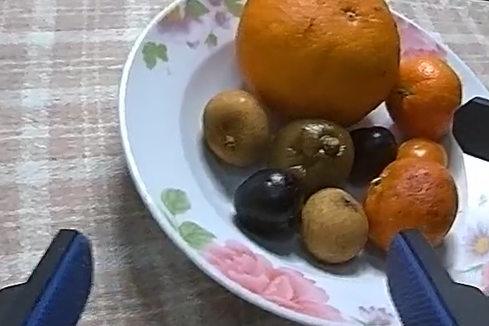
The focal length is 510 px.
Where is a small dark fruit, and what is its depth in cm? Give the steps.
Location: (266, 202)
Opposite edges: (233, 197), (299, 205)
Size in the image = sqrt((299 - 233)**2 + (205 - 197)**2) = 66 px
Actual size ~ 2.3 cm
Distance = focal length * actual size / size in the image = 510 * 2.3 / 66 = 17.8 cm
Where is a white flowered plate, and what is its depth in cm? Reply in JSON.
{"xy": [183, 59], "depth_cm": 21.0}
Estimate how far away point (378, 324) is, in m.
0.14
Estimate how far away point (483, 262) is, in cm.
17.2
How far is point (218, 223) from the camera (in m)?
0.17
